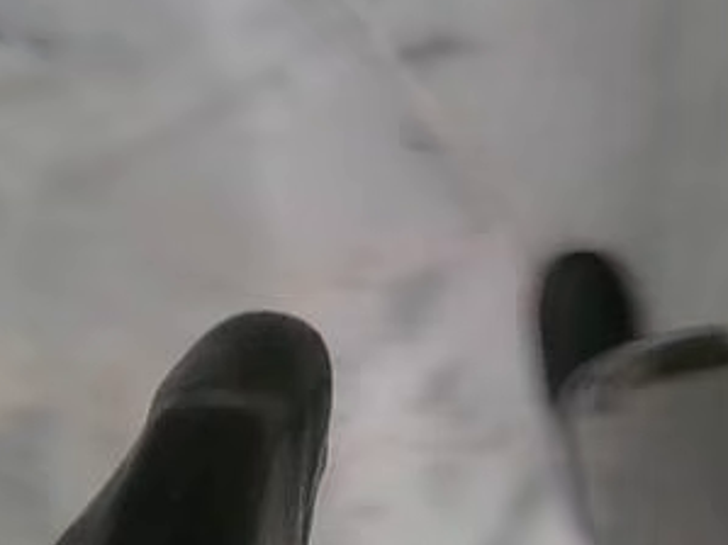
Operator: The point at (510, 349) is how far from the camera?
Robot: 64.0 cm, roughly.
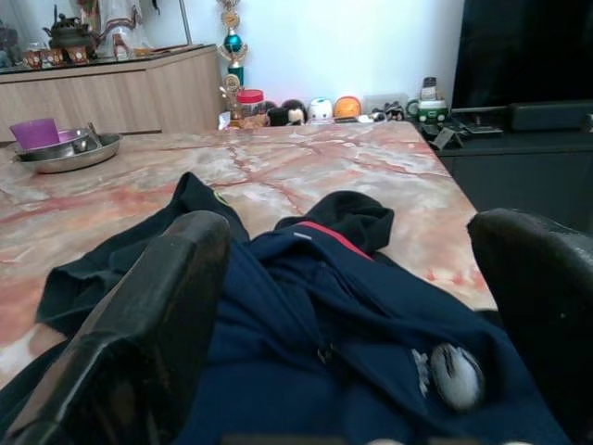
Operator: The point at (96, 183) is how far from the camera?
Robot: 63.7 cm, roughly.
